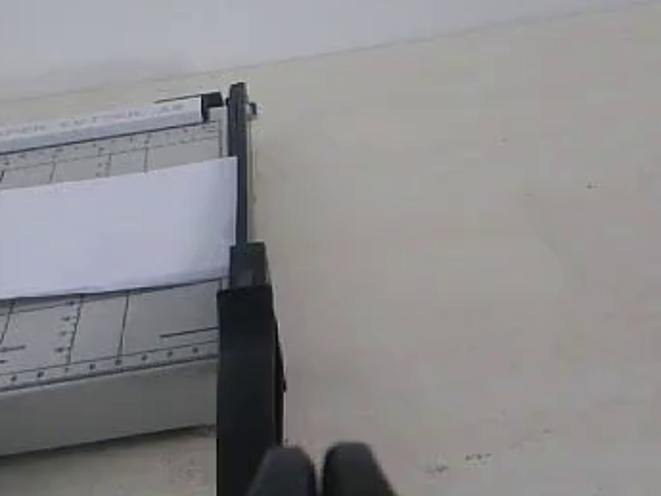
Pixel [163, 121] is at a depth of 0.524 meters.
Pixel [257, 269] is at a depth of 0.364 meters.
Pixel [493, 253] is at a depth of 0.453 meters.
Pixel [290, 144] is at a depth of 0.574 meters.
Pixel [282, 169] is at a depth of 0.548 meters.
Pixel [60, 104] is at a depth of 0.674 meters.
